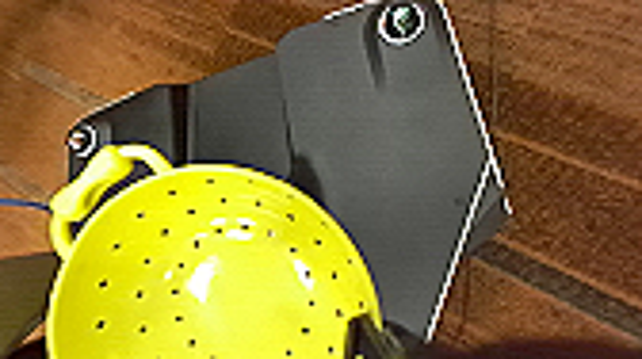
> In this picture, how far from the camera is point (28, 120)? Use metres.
1.012 m, roughly.
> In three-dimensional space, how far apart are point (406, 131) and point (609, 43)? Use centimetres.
approx 47.3 cm
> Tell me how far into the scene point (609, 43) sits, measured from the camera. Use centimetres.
It's 59.7 cm away.
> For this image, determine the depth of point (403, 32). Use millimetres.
Around 432 mm.
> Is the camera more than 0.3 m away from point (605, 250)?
Yes
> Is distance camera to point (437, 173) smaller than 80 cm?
Yes
